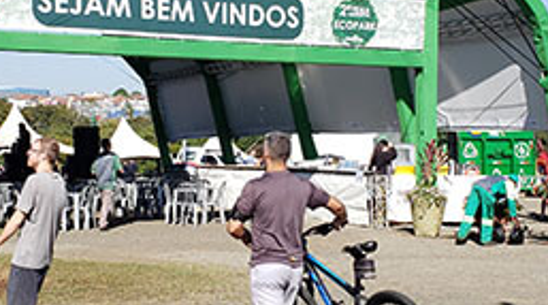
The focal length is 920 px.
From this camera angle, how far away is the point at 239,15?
15918 mm

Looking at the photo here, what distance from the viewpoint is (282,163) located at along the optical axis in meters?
5.47

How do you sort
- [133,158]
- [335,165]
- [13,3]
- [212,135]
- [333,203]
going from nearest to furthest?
[333,203] → [13,3] → [335,165] → [212,135] → [133,158]

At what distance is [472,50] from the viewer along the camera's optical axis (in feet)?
70.2

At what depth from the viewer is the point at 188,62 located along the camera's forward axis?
95.7 ft

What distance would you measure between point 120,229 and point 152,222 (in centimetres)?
142

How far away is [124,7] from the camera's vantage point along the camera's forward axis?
48.8 feet

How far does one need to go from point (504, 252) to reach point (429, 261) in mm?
1745

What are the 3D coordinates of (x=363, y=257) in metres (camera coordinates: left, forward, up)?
(-0.54, 5.65, -0.63)

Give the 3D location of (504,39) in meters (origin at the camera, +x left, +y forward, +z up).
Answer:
(-4.93, 20.34, 2.44)

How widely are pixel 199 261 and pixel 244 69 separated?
1565 centimetres

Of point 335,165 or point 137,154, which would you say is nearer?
point 335,165

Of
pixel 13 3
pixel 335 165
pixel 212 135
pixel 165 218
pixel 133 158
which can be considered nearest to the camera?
pixel 13 3

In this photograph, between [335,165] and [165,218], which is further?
[335,165]

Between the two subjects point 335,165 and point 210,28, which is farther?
point 335,165

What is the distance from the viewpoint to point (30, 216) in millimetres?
6344

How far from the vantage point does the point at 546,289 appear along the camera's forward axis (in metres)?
10.2

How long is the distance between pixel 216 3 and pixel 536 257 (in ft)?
21.6

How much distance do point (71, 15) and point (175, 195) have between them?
500 cm

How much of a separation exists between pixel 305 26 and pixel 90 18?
13.3 ft

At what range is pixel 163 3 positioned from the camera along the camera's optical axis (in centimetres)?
1520

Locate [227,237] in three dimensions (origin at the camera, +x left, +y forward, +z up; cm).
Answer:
(80, 1550, -144)

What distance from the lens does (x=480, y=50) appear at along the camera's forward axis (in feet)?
69.4
